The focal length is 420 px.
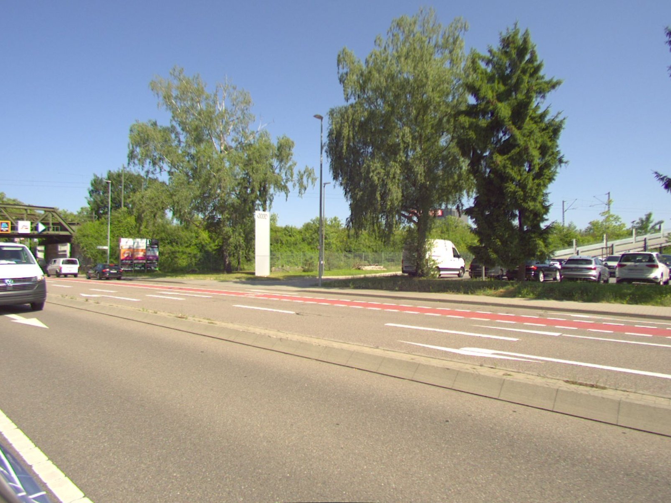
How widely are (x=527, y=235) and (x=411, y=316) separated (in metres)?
9.85

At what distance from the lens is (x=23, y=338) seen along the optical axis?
25.6ft

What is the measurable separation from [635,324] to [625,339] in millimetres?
3581

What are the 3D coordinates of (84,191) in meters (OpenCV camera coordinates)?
(-43.55, -10.06, 72.52)

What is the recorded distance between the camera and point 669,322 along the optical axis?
39.3 feet

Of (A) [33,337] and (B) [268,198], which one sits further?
(B) [268,198]

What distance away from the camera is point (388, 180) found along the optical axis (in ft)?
67.9

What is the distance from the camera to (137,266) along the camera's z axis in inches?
1818

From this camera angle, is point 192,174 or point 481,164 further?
point 192,174

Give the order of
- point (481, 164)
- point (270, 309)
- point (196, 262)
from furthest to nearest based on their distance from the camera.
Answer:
point (196, 262) → point (481, 164) → point (270, 309)

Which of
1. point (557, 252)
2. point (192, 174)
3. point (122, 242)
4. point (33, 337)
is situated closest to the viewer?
point (33, 337)

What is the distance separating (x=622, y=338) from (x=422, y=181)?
13.1 m

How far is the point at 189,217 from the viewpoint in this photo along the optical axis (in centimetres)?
3645

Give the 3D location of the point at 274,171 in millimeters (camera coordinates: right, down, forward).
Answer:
(-5707, -7393, 39486)

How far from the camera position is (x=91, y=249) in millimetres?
50931

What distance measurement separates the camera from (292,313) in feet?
38.5

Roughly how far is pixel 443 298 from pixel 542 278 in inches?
327

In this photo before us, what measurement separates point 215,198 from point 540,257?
2975cm

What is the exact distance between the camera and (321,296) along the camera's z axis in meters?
20.5

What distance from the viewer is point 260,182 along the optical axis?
117 ft

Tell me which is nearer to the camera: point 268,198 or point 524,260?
point 524,260

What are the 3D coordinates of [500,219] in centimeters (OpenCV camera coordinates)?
(748, -142, 1902)

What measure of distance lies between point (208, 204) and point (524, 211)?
25.8 metres
